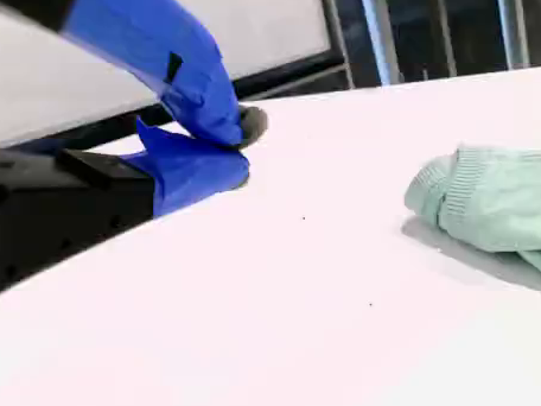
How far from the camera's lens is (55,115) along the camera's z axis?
0.897m

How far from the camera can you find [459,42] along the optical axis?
188.1cm

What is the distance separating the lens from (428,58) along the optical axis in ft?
6.095

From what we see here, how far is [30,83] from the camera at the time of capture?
870mm

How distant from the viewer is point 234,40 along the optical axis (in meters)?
1.042

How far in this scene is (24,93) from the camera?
86.9 centimetres

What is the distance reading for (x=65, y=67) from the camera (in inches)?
34.90

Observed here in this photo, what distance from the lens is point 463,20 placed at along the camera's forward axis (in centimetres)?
185.2

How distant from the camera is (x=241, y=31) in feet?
3.433
